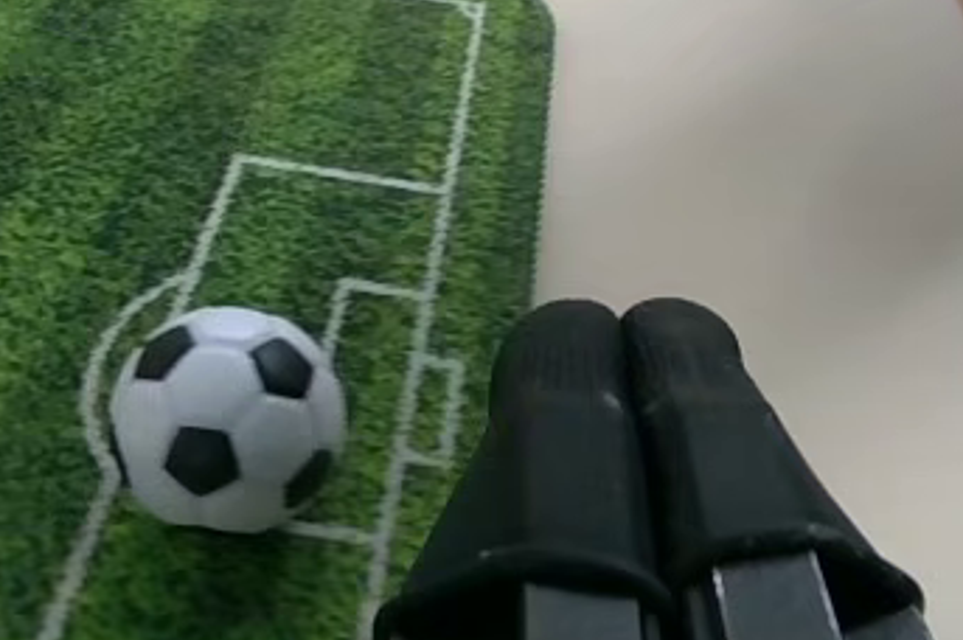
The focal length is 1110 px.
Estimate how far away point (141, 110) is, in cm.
16.8
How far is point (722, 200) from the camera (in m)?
0.172
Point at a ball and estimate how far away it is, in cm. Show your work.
Location: (228, 422)
Opposite edges: (110, 400), (343, 438)
Apparent span = √((343 − 110)² + (438 − 400)²) = 236 px
Real span ≈ 2.4 cm
Depth = focal length × real span / apparent span = 1110 × 2.4 / 236 = 11.3 cm
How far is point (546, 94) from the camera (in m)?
0.185
